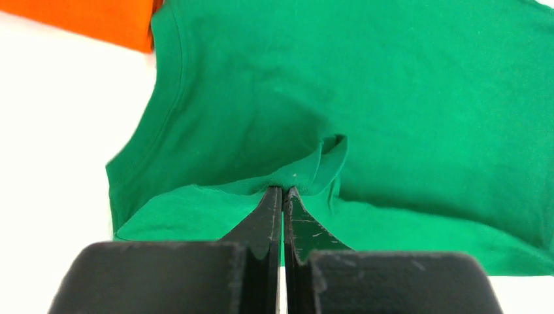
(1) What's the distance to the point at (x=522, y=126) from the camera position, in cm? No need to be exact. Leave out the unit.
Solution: 39
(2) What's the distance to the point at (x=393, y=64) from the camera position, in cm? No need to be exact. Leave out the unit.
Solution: 32
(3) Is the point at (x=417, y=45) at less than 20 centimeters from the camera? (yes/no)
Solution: no
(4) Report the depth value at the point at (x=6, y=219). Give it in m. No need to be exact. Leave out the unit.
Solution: 0.24
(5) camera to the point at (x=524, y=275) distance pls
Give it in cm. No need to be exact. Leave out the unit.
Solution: 41
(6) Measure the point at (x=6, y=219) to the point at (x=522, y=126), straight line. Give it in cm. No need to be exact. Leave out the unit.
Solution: 60
